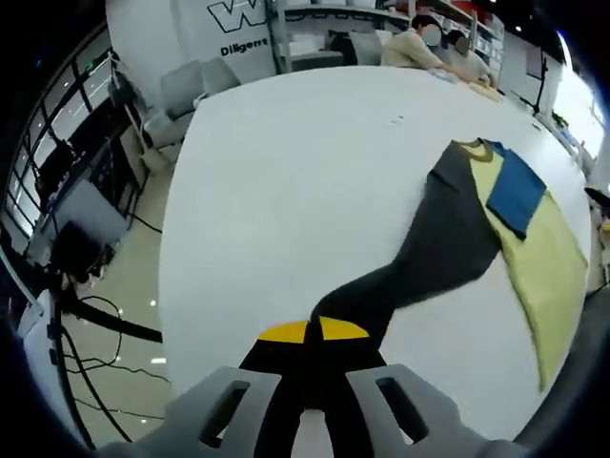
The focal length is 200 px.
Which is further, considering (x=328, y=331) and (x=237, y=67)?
(x=237, y=67)

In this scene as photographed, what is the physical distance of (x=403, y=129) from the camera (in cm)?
32.6

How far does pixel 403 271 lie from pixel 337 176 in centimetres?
15.0

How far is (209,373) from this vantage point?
0.451 ft

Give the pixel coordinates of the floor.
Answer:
[115, 286]

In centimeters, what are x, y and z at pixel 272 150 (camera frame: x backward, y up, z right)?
(-31.2, 12.9, -6.2)

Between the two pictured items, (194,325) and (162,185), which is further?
(162,185)

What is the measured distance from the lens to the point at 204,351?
150 mm

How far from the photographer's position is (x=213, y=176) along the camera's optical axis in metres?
0.292

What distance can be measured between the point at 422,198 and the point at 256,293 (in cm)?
21.9

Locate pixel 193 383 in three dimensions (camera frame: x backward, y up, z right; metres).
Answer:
(-0.130, -0.151, -0.114)

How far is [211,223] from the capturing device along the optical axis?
0.778 feet

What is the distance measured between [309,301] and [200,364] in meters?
0.128

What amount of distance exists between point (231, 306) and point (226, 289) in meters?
0.019

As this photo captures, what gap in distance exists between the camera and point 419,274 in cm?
16.4

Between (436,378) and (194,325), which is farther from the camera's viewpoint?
(194,325)

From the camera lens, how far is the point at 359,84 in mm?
505

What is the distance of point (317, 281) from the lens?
18.4 cm
